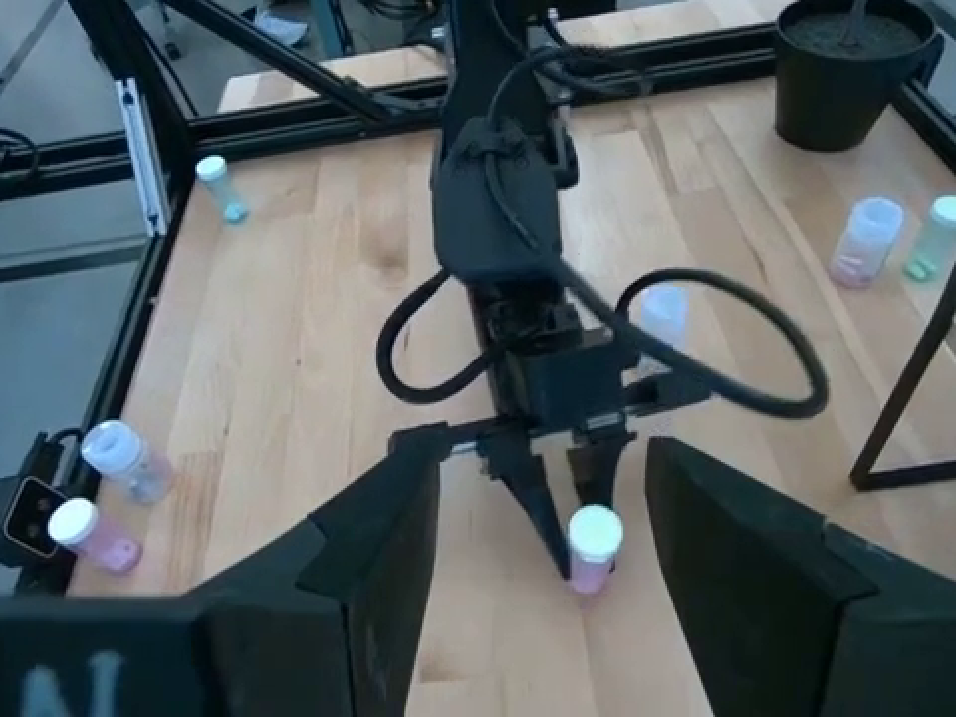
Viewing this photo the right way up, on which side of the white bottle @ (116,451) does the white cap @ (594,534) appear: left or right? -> right
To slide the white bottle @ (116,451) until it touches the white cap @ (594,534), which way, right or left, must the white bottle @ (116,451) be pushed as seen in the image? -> right
